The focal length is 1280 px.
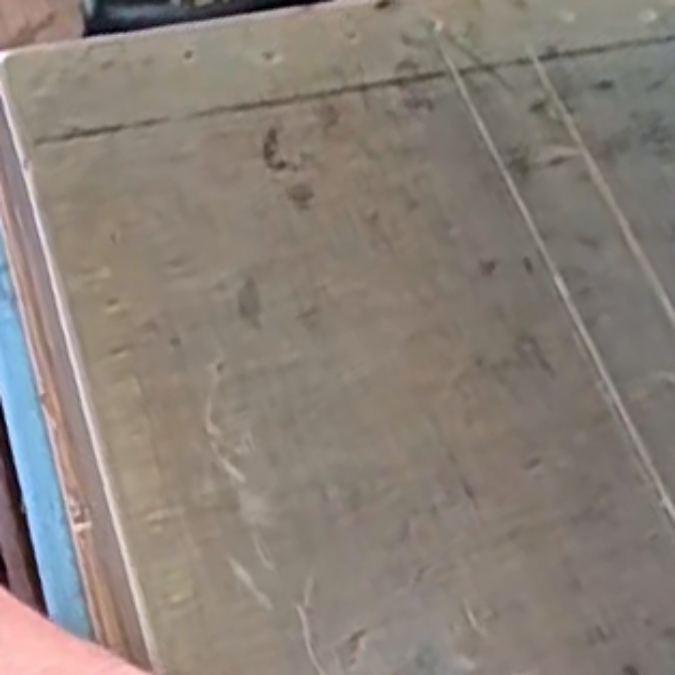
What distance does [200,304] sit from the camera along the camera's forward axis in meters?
0.31

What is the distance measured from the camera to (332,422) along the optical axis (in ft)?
0.98

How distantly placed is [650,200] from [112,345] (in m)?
0.15

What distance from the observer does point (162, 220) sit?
32.3 cm

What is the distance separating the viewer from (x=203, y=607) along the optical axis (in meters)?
0.27

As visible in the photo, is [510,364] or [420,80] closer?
[510,364]

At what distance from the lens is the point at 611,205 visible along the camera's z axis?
348 millimetres

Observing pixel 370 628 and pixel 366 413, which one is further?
pixel 366 413

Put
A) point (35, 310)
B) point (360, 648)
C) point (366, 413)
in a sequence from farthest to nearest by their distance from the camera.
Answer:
point (35, 310) → point (366, 413) → point (360, 648)

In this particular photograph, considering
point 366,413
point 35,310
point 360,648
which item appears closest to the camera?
point 360,648

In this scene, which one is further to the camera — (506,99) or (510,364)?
(506,99)

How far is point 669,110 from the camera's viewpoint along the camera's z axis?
14.56 inches

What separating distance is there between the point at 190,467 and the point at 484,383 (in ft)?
0.24

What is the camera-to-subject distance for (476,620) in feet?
0.91

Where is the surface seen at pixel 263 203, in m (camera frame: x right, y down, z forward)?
(-0.019, -0.035, 0.332)

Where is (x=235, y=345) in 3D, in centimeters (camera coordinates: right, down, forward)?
(-2.5, 0.2, 30.7)

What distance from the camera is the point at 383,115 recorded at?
0.36m

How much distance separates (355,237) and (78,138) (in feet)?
0.26

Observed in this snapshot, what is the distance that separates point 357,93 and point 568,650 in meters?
0.17

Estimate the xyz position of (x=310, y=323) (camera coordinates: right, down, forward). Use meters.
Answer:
(-0.007, -0.003, 0.313)

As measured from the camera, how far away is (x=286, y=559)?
10.97 inches

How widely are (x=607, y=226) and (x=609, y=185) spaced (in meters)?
0.01

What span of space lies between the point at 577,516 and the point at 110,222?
0.445 ft
